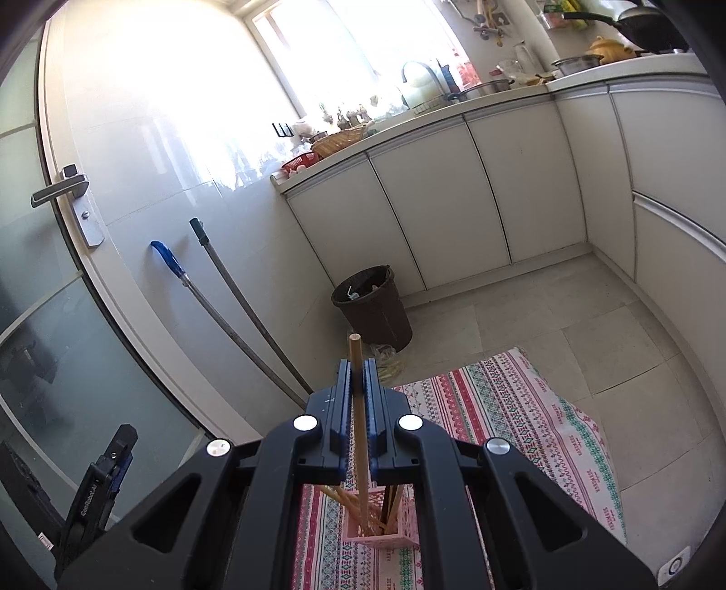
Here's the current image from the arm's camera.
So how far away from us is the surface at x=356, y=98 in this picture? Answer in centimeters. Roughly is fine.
132 centimeters

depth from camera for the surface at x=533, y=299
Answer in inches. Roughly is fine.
37 inches

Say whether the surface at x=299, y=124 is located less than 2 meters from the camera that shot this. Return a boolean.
True

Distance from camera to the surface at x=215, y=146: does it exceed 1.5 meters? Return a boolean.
False

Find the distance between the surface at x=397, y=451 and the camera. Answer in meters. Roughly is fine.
0.07 meters

